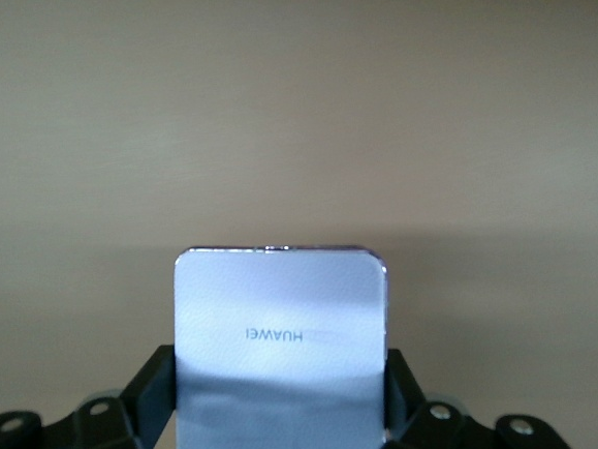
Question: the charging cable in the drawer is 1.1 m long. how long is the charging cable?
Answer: the charging cable is 1.1 m long.

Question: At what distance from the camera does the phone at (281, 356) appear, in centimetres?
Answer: 13.8

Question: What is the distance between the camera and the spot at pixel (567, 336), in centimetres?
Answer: 24.0

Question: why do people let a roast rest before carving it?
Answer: resting lets the juices settle back into the meat so it stays moist.

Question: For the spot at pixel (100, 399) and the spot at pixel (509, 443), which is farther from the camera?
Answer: spot at pixel (100, 399)

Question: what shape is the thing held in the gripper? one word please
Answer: rectangular

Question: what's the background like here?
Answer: a plain beige-grey surface

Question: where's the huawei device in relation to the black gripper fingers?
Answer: between the two fingers

